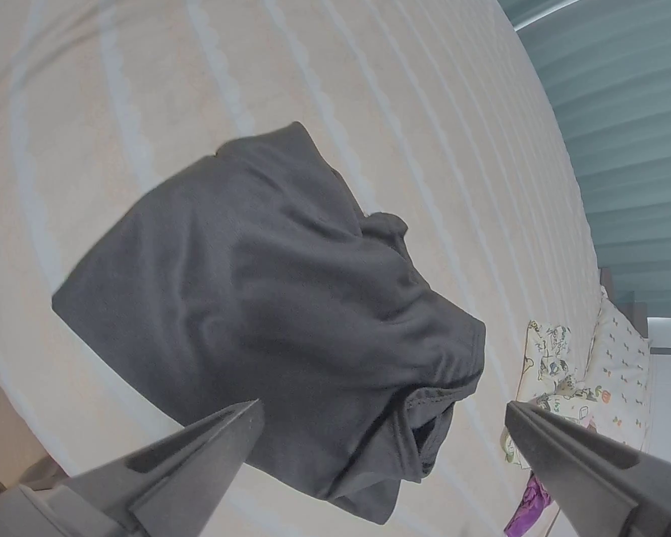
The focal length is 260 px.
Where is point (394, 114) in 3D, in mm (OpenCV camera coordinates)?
(59, -170, 260)

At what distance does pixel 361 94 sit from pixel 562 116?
140.9cm

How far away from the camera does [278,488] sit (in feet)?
0.538

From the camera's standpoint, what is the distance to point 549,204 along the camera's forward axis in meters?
0.511

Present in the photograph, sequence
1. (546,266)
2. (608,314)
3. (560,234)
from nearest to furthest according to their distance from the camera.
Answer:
(546,266) < (560,234) < (608,314)

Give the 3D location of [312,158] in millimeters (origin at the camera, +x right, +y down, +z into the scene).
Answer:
(-18, -78, 183)

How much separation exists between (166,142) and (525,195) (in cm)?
56.1

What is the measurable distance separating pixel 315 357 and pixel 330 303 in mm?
40

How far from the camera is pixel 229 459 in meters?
0.072

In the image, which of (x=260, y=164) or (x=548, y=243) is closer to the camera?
(x=260, y=164)

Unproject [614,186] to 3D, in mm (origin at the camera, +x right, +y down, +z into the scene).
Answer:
(1381, -451, 833)

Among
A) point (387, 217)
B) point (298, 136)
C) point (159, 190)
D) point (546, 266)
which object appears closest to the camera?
point (159, 190)

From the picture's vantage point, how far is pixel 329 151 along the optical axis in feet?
0.715

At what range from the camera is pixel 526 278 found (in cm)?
38.8

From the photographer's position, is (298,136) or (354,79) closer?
(298,136)

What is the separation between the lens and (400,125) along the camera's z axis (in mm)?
264

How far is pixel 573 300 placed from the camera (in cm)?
56.8

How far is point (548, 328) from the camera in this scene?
1.363 ft

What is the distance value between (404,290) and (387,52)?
11.55 inches

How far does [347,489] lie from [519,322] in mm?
368

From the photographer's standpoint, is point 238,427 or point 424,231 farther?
point 424,231

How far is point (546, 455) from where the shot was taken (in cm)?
4.9

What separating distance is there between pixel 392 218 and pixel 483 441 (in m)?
0.345
